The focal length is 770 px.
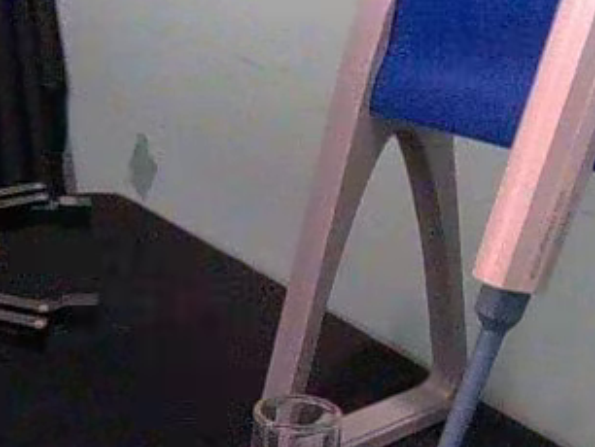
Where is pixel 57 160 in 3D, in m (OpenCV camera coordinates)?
(-0.320, -0.083, 1.016)

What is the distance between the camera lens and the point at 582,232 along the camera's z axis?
435 mm

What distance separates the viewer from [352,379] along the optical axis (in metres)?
0.53

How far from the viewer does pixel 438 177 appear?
41.6cm

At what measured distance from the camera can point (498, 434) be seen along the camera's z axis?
0.47 m

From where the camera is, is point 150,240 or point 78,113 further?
point 78,113

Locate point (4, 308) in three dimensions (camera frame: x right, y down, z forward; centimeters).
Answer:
(-14.3, 4.1, 36.5)

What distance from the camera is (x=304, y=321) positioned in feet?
1.28

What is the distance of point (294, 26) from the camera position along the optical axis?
601mm

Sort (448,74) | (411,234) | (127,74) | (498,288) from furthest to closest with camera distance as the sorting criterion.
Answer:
(127,74) > (411,234) > (448,74) > (498,288)

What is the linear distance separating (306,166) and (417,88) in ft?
0.91

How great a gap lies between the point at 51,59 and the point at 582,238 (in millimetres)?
736

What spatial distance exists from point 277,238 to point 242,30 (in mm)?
177

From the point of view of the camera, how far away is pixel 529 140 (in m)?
0.27

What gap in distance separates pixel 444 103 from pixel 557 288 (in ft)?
0.56

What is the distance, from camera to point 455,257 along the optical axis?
1.468ft

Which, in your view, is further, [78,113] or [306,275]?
[78,113]

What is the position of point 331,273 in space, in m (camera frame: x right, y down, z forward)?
(0.017, 0.026, 0.387)

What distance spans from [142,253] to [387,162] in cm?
29.7

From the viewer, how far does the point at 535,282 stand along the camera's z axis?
10.78 inches

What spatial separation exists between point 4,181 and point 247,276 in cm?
45.6

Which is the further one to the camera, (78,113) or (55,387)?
(78,113)

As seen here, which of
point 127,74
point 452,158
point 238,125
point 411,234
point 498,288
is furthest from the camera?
point 127,74
